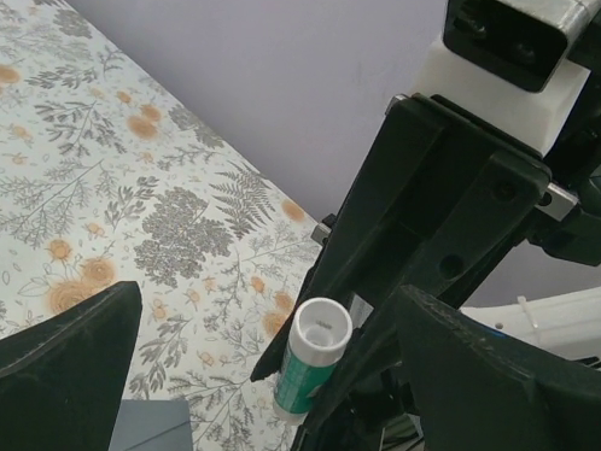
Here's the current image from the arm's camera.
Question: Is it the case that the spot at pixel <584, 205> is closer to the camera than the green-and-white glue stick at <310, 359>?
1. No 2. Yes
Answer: 1.

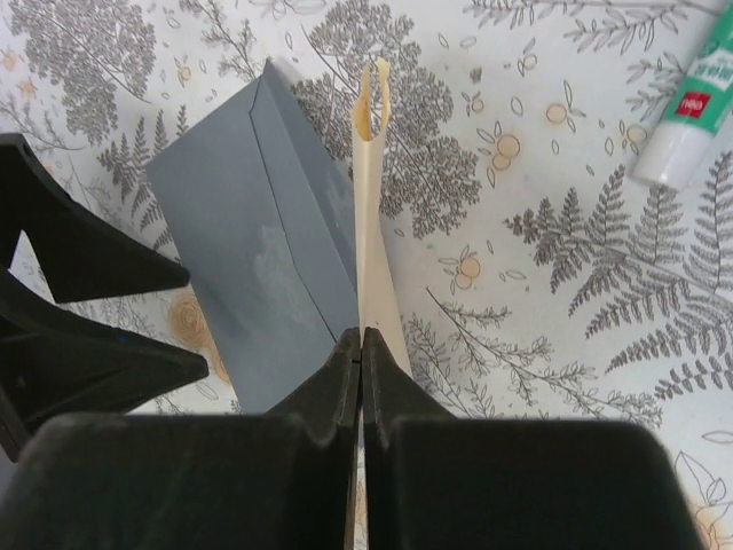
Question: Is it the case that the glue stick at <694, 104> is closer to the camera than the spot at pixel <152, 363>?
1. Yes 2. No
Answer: 1.

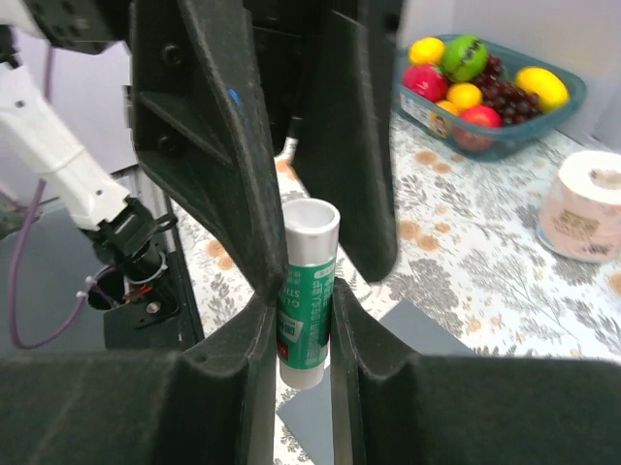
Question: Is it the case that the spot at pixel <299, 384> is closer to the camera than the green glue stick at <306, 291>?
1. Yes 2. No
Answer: 2.

